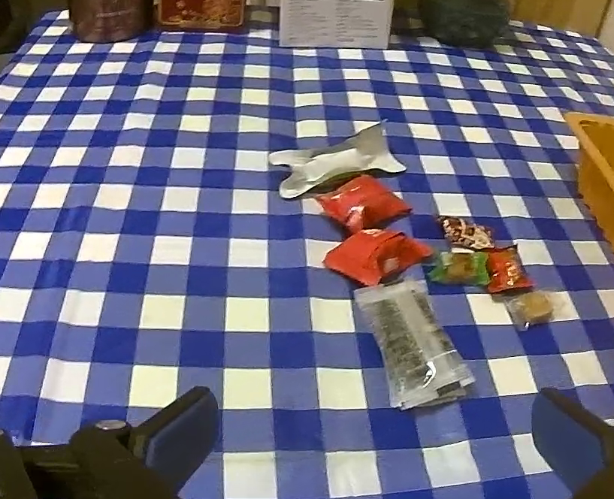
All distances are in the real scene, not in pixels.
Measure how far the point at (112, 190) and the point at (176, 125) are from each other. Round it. about 10 cm
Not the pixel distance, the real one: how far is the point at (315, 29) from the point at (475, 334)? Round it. about 43 cm
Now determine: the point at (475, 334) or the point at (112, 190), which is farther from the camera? the point at (112, 190)
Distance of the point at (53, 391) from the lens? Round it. about 30 cm
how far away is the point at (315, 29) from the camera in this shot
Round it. about 63 cm
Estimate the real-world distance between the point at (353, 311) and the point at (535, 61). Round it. about 51 cm
